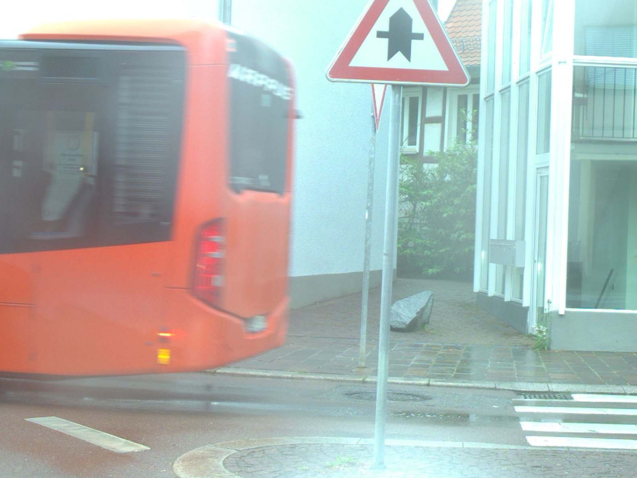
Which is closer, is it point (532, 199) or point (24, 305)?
point (24, 305)

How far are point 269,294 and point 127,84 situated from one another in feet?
6.24

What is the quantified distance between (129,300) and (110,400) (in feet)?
2.85

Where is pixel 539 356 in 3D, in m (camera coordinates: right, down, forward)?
(2.75, 1.45, 17.10)

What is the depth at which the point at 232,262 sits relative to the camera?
10.2m

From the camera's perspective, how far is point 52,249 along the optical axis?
412 inches

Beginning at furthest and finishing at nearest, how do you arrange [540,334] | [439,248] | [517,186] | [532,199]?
[439,248] > [517,186] > [532,199] > [540,334]

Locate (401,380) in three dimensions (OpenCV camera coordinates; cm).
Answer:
(82, 139, 1361)

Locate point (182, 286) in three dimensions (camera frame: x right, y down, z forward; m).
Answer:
(-1.01, 0.35, 10.23)

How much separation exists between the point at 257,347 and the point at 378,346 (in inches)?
244

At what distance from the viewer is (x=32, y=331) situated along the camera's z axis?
10514 millimetres

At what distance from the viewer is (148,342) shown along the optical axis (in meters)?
10.3

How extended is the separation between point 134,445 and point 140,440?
1113mm

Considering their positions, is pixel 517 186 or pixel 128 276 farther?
pixel 517 186

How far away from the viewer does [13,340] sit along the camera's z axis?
415 inches

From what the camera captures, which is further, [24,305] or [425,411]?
[425,411]

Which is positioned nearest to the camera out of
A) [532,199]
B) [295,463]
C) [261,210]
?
[295,463]

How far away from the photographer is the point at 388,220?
23.5 m

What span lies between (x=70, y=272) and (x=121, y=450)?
200 centimetres

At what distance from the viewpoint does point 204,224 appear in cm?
1024

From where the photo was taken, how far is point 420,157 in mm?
29433

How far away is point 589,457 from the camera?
8.72 metres

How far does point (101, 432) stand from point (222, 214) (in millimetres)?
1796
